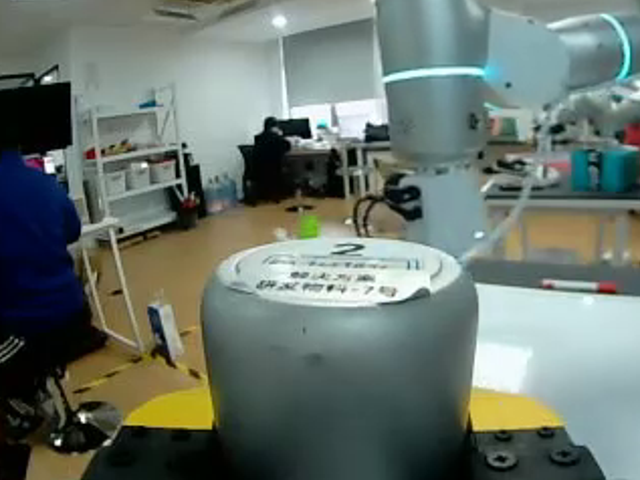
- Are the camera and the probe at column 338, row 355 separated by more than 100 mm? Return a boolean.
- false
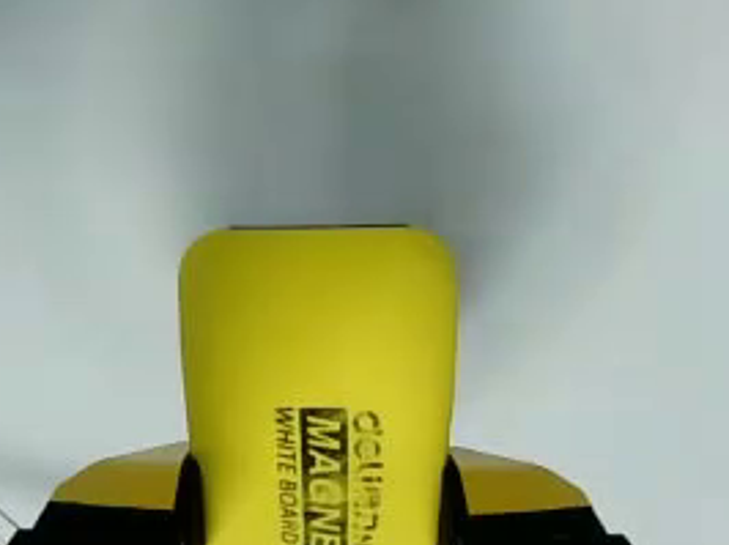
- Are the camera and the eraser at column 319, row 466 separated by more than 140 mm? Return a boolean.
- false
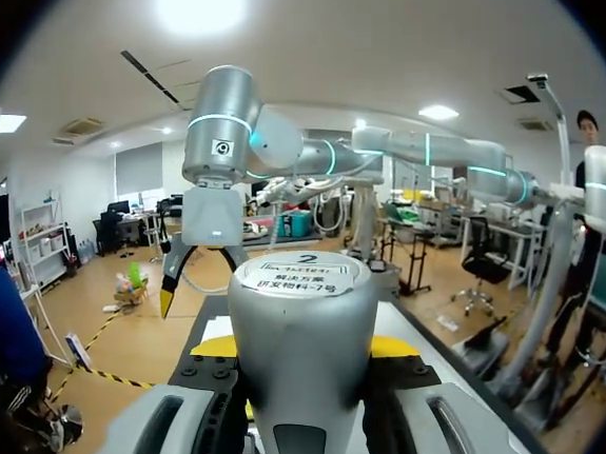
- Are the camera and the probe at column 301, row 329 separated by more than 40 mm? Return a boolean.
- true
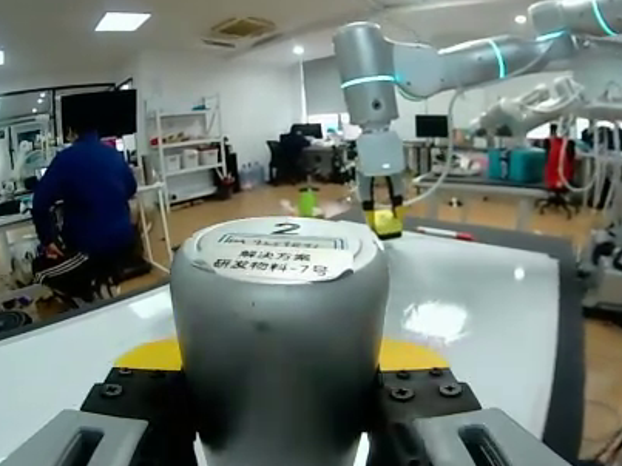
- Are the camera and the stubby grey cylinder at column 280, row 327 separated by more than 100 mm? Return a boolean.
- false
